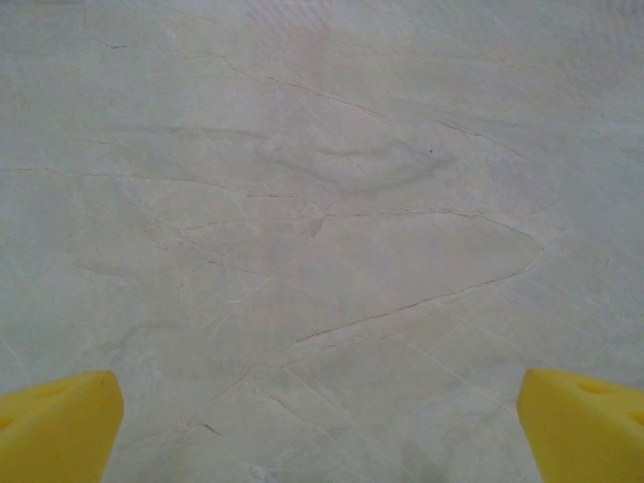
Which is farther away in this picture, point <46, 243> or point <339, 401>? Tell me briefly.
Point <46, 243>, by depth.
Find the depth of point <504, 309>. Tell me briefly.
I'd say 15.8 centimetres.
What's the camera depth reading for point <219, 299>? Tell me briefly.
15.1 centimetres or so.
